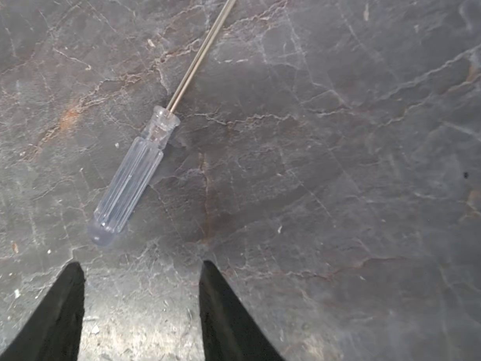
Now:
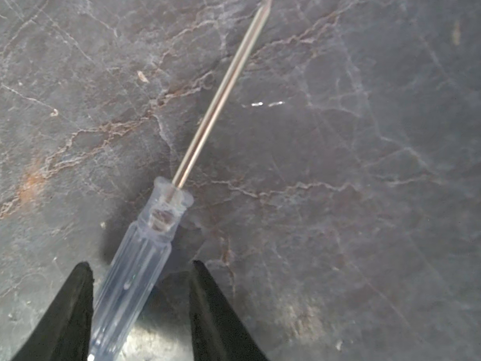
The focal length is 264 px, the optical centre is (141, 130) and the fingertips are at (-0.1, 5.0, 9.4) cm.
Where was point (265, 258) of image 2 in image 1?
[229, 167]
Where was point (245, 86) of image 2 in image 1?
[221, 49]
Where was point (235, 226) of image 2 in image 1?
[209, 145]
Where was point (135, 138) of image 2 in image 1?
[143, 84]
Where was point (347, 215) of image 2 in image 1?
[288, 137]
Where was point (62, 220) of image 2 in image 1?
[88, 142]
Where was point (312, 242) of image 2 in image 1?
[263, 156]
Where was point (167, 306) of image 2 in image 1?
[159, 202]
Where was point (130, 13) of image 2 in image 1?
[145, 1]
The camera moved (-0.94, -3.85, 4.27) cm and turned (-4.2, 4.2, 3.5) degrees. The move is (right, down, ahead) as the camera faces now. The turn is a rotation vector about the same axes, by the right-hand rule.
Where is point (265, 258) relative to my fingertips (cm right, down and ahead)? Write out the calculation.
Same point in image 1: (229, 167)
Lens distortion: small
Without the rotation = (229, 167) rotated by (4.2, -4.2, -3.5) degrees = (209, 142)
Shift in y = 142 - 258 = -116 px
Pixels from centre = 142 - 130 = 12 px
Depth = (focal length * move down - pixels from centre * move ahead) / shift = (264 * (-3.85) - 12 * 4.27) / (-116) = (-1016.4 - 51.24) / (-116) = -1067.64 / (-116) = 9.2 cm
Right of the camera ≈ 4.3 cm
Down from the camera ≈ 4.2 cm
From the fingertips = (right, down, depth) - fingertips = (4.3, 4.2, 9.2) - (-0.1, 5.0, 9.4) = (4.4, -0.8, -0.2) cm
Between the fingers? maybe
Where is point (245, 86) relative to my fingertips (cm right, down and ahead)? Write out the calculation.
Same point in image 1: (221, 49)
Lens distortion: small, but non-square pixels can throw off triangulation
Estimated depth ≈ 10.0 cm
Right of the camera = (x - centre x) * depth / focal length = (245 - 141) * 10.0 / 264 = 3.9 cm
Down from the camera = (y - centre y) * depth / focal length = (86 - 130) * 10.0 / 264 = -1.7 cm
From the fingertips = (right, down, depth) - fingertips = (3.9, -1.7, 10.0) - (-0.1, 5.0, 9.4) = (4.0, -6.7, 0.6) cm
Between the fingers? no
